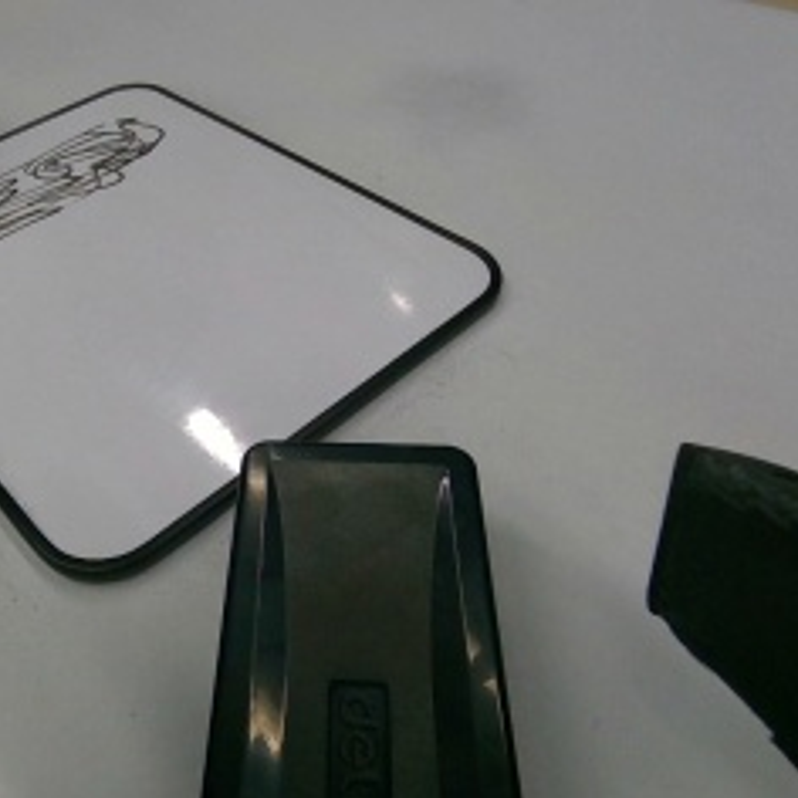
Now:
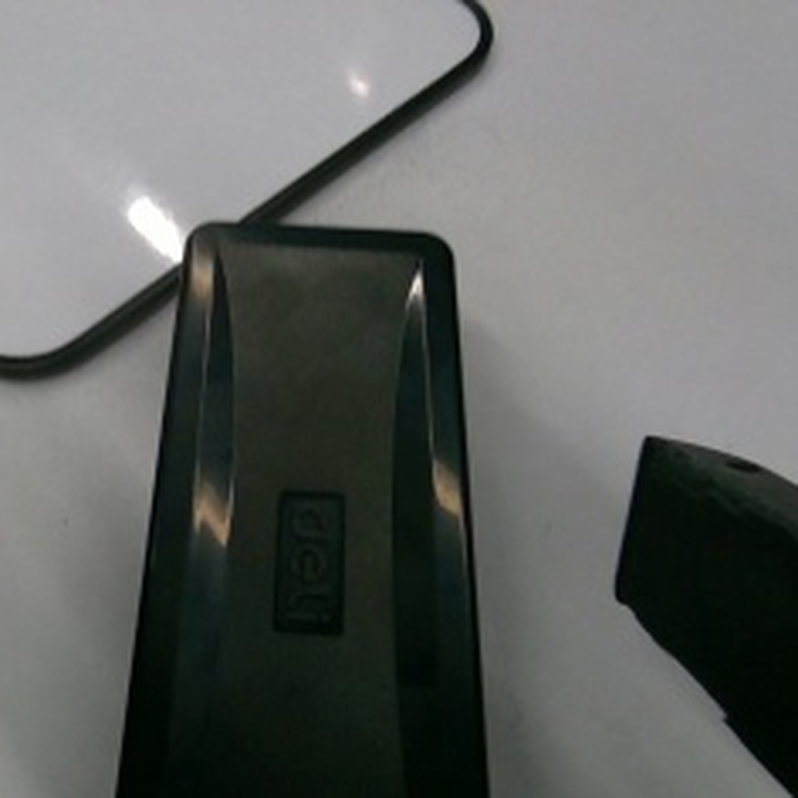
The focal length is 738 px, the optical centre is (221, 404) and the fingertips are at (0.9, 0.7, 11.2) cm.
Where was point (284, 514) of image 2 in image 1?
[333, 703]
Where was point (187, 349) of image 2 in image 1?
[244, 552]
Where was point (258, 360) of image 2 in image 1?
[306, 560]
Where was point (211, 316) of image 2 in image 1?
[264, 522]
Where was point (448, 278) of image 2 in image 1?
[472, 484]
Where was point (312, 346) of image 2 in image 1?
[356, 548]
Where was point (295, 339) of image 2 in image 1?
[338, 542]
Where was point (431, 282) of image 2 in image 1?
[456, 488]
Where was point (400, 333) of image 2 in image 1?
[432, 534]
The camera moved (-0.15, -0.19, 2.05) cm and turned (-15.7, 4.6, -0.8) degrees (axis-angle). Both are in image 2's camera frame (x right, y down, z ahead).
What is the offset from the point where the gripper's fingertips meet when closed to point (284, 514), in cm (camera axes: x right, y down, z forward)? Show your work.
Match in image 1: (333, 703)
Lens distortion: small
Without the rotation = (333, 703) rotated by (15.7, -4.6, 0.8) degrees = (265, 486)
Parallax in y = 486 - 514 = -28 px
Pixels from centre = 486 - 404 = 82 px
Depth = (focal length * move down - pixels from centre * move ahead) / parallax = (738 * (-0.19) - 82 * 2.05) / (-28) = (-140.22 - 168.1) / (-28) = -308.32 / (-28) = 11.0 cm
Right of the camera = (x - centre x) * depth / focal length = (284 - 221) * 11.0 / 738 = 0.9 cm
Down from the camera = (y - centre y) * depth / focal length = (514 - 404) * 11.0 / 738 = 1.6 cm
Offset = (right, down, depth) - fingertips = (0.9, 1.6, 11.0) - (0.9, 0.7, 11.2) = (0.0, 0.9, -0.2) cm
Would closing now pinch that exact spot? yes
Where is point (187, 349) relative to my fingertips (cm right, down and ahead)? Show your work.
Match in image 1: (244, 552)
Lens distortion: small
Without the rotation = (244, 552) rotated by (15.7, -4.6, 0.8) degrees = (184, 348)
Parallax in x = 184 - 187 = -3 px, too small to triangulate
Estimated depth ~ 12.2 cm
Right of the camera = (x - centre x) * depth / focal length = (187 - 221) * 12.2 / 738 = -0.6 cm
Down from the camera = (y - centre y) * depth / focal length = (349 - 404) * 12.2 / 738 = -0.9 cm
Offset = (right, down, depth) - fingertips = (-0.6, -0.9, 12.2) - (0.9, 0.7, 11.2) = (-1.5, -1.6, 1.0) cm
Would closing now pinch that exact spot? maybe
